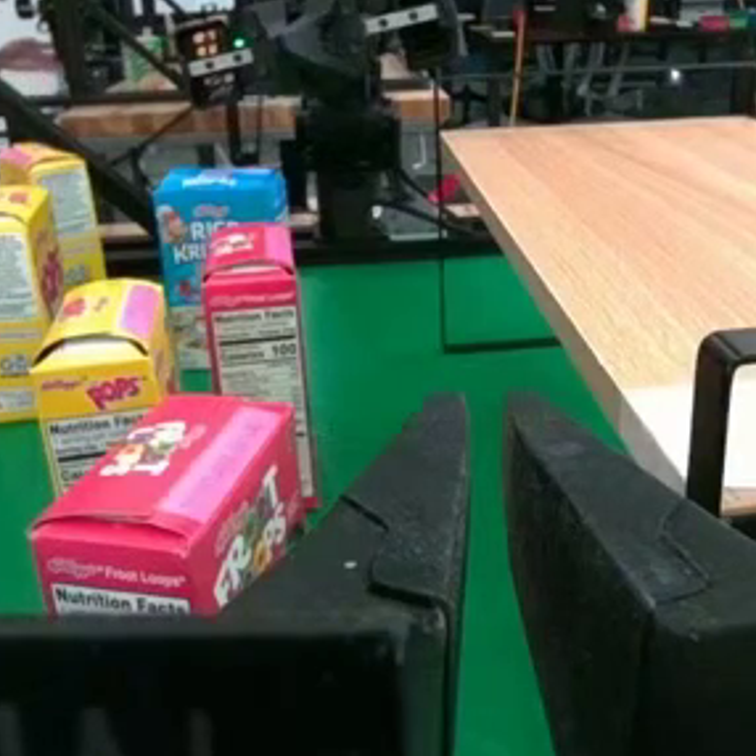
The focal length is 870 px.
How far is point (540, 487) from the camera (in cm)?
8.3
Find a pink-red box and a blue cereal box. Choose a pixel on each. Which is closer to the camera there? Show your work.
Pink-red box: at (249, 286), depth ≈ 39.6 cm
Blue cereal box: at (202, 199), depth ≈ 52.4 cm
Comparison: 39.6 < 52.4
Answer: pink-red box
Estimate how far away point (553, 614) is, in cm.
8.1
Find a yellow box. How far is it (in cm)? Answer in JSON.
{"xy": [3, 233], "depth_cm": 46.9}
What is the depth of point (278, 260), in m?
0.414
